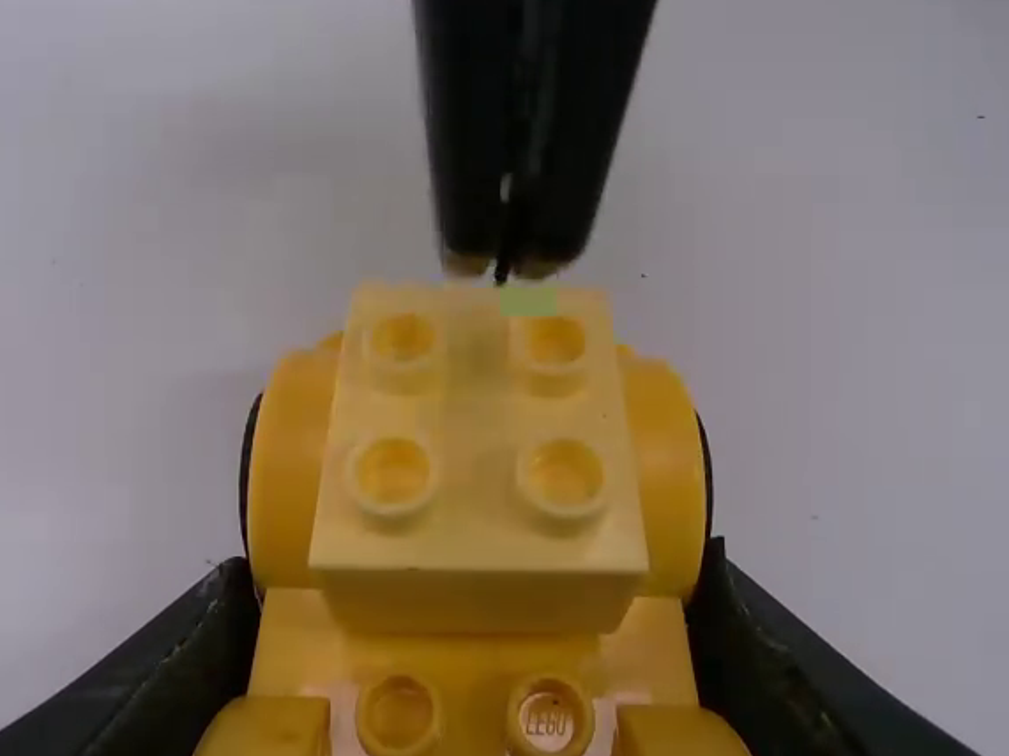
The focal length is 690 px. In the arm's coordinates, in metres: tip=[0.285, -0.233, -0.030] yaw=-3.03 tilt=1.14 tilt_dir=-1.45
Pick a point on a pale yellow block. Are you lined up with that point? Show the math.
Pale yellow block: pixel (479, 523)
Where the gripper would land, going straight down: (462, 601)
Error right in the image ≈ 0.003 m
Error up in the image ≈ -0.004 m
Image right, in the arm's axes = (cos(yaw), sin(yaw)) = (cos(-3.03), sin(-3.03)) = (-0.994, -0.111)
Image up, in the arm's axes = (-sin(yaw), cos(yaw)) = (0.111, -0.994)
Move = error right × image right + error up × image up = 0.003 × (-0.994, -0.111) + (-0.004) × (0.111, -0.994) = (-0.003, 0.004) m
Goal = tip + move = (0.285, -0.233) + (-0.003, 0.004) = (0.282, -0.229) m
Length of the move = √((-0.003)² + 0.004²) = 0.005 m
Lined up (within 0.02 m)? 0.005 < 0.02, so yes
